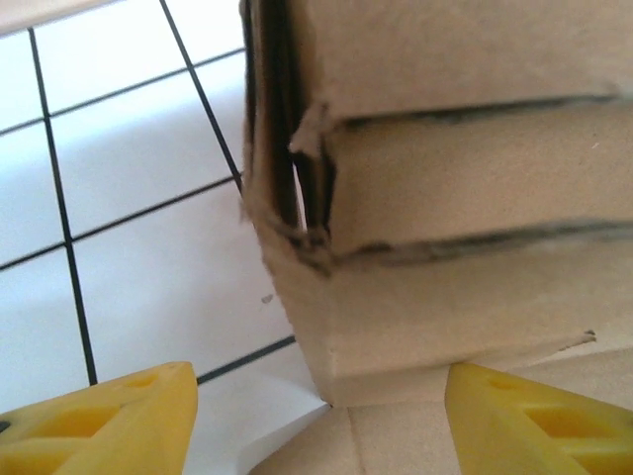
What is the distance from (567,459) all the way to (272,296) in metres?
0.15

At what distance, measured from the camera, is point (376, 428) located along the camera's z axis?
0.17m

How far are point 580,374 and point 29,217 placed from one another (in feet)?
0.97

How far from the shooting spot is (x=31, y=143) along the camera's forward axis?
0.25 metres

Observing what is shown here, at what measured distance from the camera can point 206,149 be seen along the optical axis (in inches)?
9.36

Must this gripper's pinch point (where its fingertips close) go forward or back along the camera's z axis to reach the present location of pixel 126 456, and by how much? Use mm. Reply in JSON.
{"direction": "back", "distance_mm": 32}

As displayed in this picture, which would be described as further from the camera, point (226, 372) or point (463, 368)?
point (226, 372)

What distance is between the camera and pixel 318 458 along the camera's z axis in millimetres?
164

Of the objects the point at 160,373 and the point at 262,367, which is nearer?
the point at 160,373

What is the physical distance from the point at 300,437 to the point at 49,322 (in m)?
0.14

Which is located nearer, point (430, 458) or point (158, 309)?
point (430, 458)

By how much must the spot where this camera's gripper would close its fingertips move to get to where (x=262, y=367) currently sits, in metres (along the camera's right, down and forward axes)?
(-0.026, 0.025, 0.088)

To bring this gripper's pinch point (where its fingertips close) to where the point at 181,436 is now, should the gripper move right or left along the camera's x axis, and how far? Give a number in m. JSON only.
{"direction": "left", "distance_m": 0.031}

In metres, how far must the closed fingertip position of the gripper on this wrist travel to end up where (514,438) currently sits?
0.04

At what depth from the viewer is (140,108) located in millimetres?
255

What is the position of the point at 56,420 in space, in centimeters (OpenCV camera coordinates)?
(-4.5, 3.1, 6.7)

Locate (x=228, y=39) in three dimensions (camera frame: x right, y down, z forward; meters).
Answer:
(-0.061, -0.144, 0.279)

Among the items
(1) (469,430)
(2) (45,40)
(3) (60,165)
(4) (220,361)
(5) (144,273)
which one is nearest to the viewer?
(1) (469,430)

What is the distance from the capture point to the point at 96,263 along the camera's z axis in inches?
8.22

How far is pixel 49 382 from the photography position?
0.602 feet

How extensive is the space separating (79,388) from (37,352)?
3.1 centimetres

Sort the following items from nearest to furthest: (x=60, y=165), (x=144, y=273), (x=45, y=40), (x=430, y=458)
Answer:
(x=430, y=458), (x=144, y=273), (x=60, y=165), (x=45, y=40)

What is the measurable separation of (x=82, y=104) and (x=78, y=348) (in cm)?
16.5

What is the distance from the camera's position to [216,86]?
0.852ft

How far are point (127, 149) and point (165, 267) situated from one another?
0.09 metres

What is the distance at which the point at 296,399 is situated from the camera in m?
0.17

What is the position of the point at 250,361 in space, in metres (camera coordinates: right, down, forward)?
(-0.030, 0.057, 0.183)
